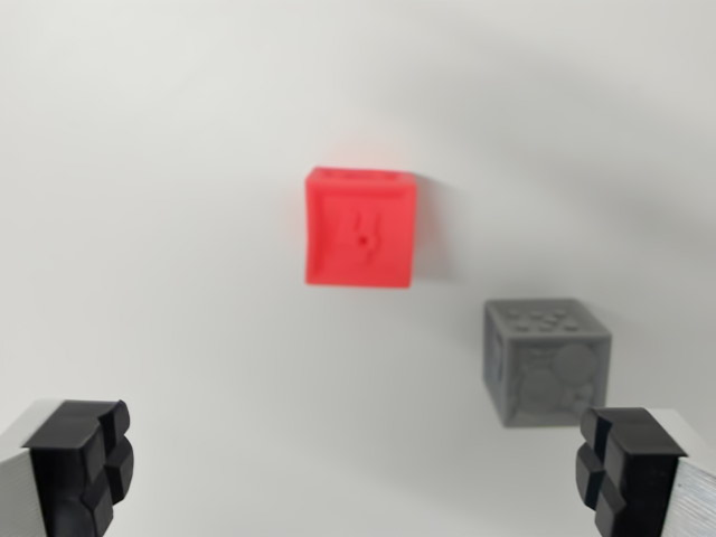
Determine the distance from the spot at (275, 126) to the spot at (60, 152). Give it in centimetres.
around 12.0 centimetres
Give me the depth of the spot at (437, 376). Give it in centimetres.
around 35.5 centimetres
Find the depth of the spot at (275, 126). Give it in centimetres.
around 31.2 centimetres
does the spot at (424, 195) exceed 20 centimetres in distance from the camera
yes
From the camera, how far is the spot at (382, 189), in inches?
around 10.8 inches
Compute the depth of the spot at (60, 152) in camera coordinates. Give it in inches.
around 12.5 inches
